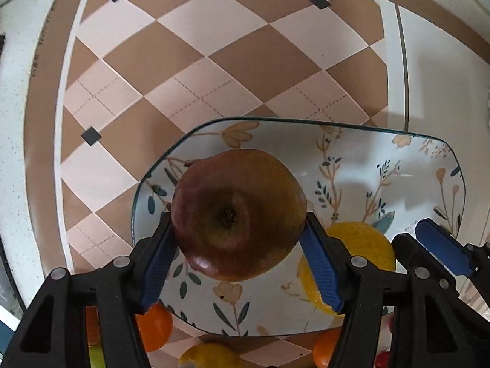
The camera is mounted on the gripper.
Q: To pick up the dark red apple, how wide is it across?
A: Approximately 0.059 metres.
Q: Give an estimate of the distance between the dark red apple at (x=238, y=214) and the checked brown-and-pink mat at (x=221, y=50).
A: Approximately 0.113 metres.
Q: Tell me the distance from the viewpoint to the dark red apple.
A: Approximately 0.087 metres.
